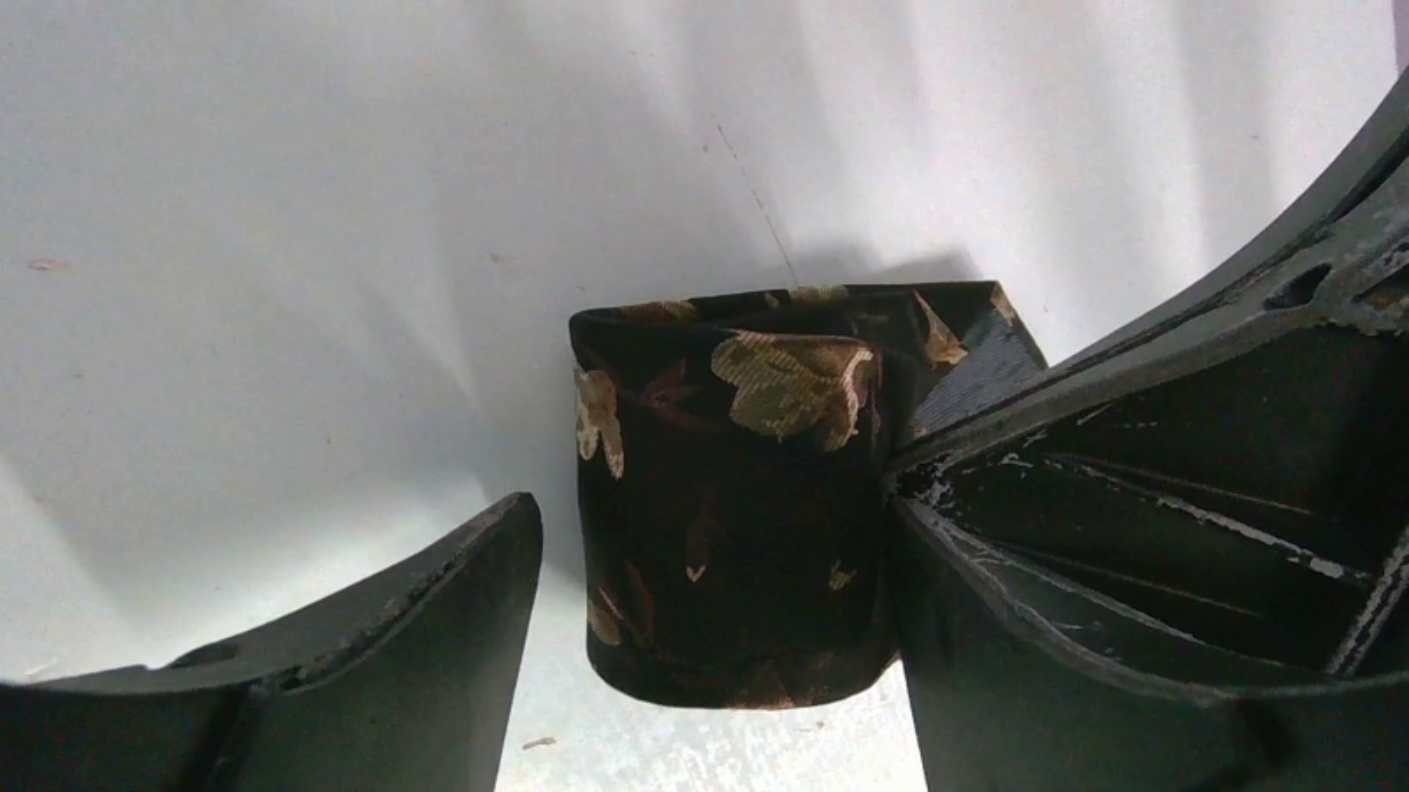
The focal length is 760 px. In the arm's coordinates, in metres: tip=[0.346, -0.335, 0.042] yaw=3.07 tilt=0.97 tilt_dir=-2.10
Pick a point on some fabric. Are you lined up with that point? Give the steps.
Fabric: pixel (751, 390)
Where the gripper would land if it went straight down: (704, 512)
Gap right in the image ≈ -0.006 m (measured in the arm's xy plane; from this camera angle, the point appears right of the landing spot)
Gap up in the image ≈ 0.024 m
Image right, in the arm's axes = (cos(yaw), sin(yaw)) = (cos(3.07), sin(3.07)) = (-0.997, 0.072)
Image up, in the arm's axes = (-sin(yaw), cos(yaw)) = (-0.072, -0.997)
Move = gap right · image right + gap up · image up = -0.006 · (-0.997, 0.072) + 0.024 · (-0.072, -0.997) = (0.004, -0.024) m
Goal = tip + move = (0.346, -0.335) + (0.004, -0.024) = (0.350, -0.359) m
Distance to move = √(0.004² + (-0.024)²) = 0.024 m
Lined up (within 0.02 m)? 0.024 ≥ 0.02, so no
